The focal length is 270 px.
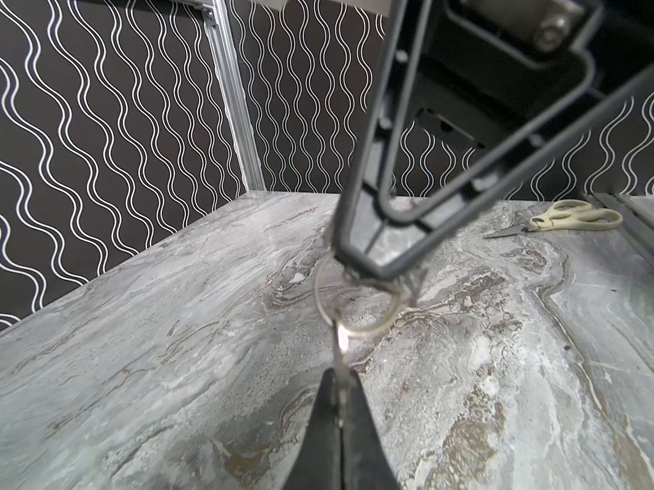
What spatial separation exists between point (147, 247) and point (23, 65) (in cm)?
28.9

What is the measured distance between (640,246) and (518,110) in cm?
42.3

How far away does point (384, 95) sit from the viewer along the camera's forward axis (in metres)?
0.065

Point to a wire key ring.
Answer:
[372,334]

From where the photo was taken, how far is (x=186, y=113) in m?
0.588

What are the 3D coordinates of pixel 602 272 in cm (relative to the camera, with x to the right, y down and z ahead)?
(31.1, 2.9, 29.2)

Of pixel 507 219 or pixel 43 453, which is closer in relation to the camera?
pixel 43 453

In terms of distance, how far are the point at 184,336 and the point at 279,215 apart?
0.956 ft

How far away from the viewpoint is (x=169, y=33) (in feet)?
1.762

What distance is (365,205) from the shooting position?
64mm

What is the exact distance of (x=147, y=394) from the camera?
0.254m

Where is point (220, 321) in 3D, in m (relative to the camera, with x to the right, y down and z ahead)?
(-0.117, 0.078, 0.319)

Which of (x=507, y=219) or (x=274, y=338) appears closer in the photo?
(x=274, y=338)

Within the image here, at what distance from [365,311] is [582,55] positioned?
0.870ft

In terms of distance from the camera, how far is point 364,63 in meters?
0.515

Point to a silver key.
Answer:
(343, 358)

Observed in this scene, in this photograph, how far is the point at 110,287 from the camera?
407 millimetres

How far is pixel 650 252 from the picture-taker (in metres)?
0.307

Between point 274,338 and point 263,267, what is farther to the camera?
point 263,267
